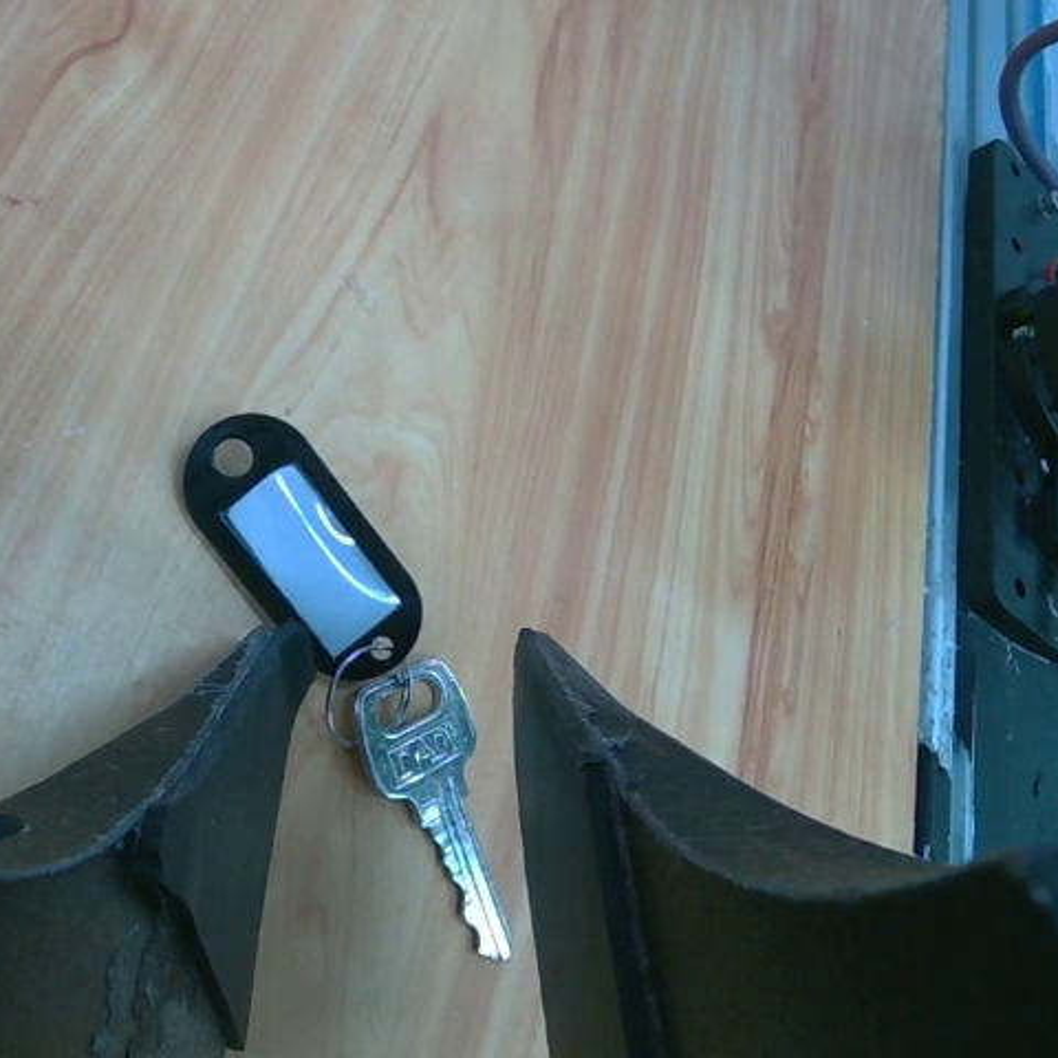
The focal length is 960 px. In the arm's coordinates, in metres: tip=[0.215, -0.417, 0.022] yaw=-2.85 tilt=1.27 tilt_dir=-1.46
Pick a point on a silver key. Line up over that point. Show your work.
Silver key: at (417, 754)
Spot straight below the gripper: (377, 656)
Gap right in the image ≈ 0.011 m
Gap up in the image ≈ -0.014 m
Image right, in the arm's axes = (cos(yaw), sin(yaw)) = (cos(-2.85), sin(-2.85)) = (-0.958, -0.287)
Image up, in the arm's axes = (-sin(yaw), cos(yaw)) = (0.287, -0.958)
Move = gap right × image right + gap up × image up = 0.011 × (-0.958, -0.287) + (-0.014) × (0.287, -0.958) = (-0.015, 0.010) m
Target = tip + move = (0.215, -0.417) + (-0.015, 0.010) = (0.200, -0.407) m
Distance to move = √((-0.015)² + 0.010²) = 0.018 m
Lined up already (within 0.02 m)? 0.018 < 0.02, so yes
